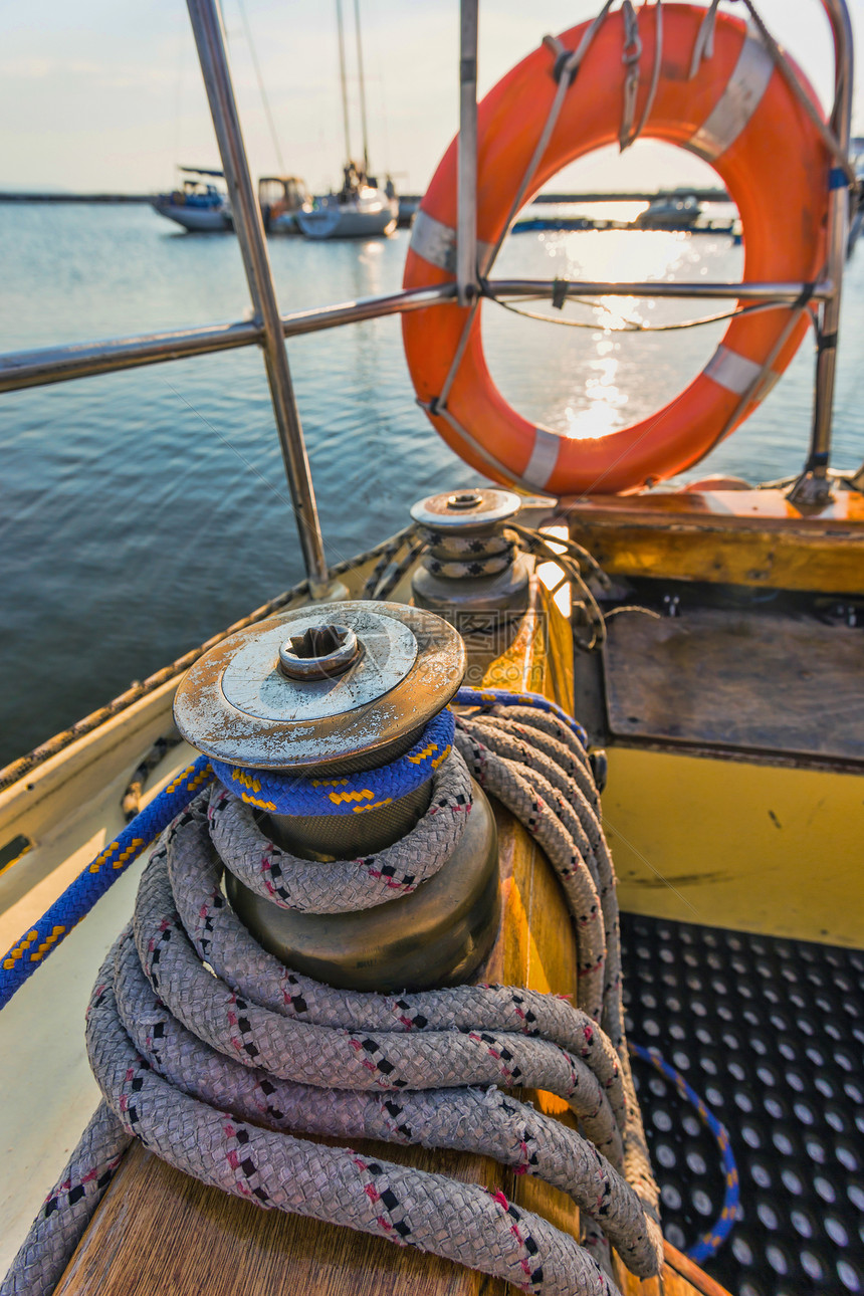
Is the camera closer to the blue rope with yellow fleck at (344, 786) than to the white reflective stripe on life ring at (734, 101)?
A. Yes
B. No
A.
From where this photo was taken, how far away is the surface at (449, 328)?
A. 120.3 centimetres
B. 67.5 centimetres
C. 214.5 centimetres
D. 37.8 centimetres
A.
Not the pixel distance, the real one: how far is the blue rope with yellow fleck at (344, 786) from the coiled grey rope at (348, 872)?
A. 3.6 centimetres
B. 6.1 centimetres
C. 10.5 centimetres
A.
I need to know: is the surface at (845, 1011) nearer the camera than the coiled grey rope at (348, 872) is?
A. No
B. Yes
A.
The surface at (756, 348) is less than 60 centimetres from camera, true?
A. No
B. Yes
A.
